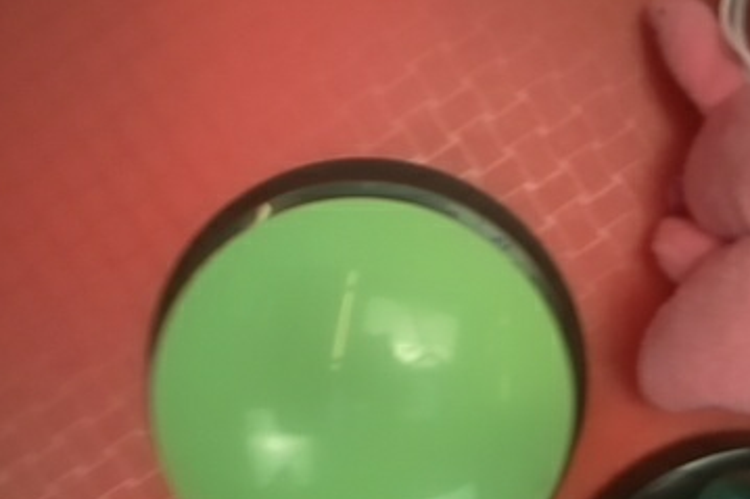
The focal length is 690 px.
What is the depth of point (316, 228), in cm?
10.8
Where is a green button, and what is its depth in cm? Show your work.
Position in the image: (368, 391)
Endpoints: (176, 495), (551, 307)
Apparent span = √((551 − 176)² + (495 − 307)²) = 419 px
Actual span ≈ 7.0 cm
Distance = focal length × actual span ÷ apparent span = 690 × 7.0 ÷ 419 = 11.5 cm
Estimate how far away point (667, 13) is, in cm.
13.0
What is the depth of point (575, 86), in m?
0.138
